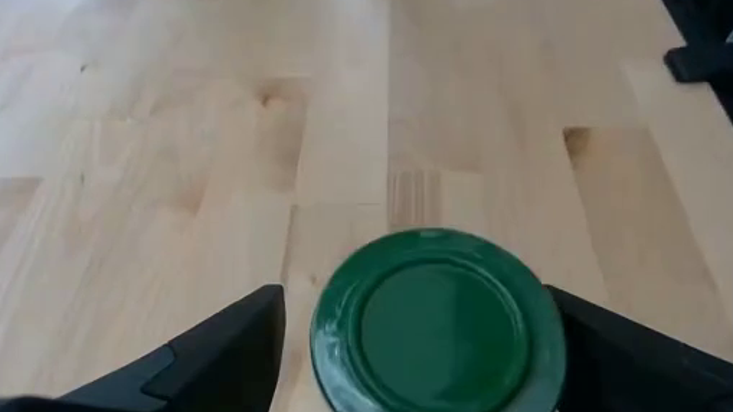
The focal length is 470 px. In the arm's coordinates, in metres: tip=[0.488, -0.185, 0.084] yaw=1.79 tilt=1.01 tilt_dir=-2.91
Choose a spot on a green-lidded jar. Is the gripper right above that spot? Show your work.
Green-lidded jar: pixel (438, 339)
Where the gripper would land: (404, 312)
Error right in the picture ≈ 0.004 m
Error up in the picture ≈ -0.017 m
Picture right, in the arm's axes = (cos(yaw), sin(yaw)) = (cos(1.79), sin(1.79)) = (-0.217, 0.976)
Picture up, in the arm's axes = (-sin(yaw), cos(yaw)) = (-0.976, -0.217)
Move = error right × picture right + error up × picture up = 0.004 × (-0.217, 0.976) + (-0.017) × (-0.976, -0.217) = (0.016, 0.008) m
New position = tip + move = (0.488, -0.185) + (0.016, 0.008) = (0.504, -0.177) m
Length of the move = √(0.016² + 0.008²) = 0.018 m
Lined up (within 0.02 m)? 0.018 < 0.02, so yes
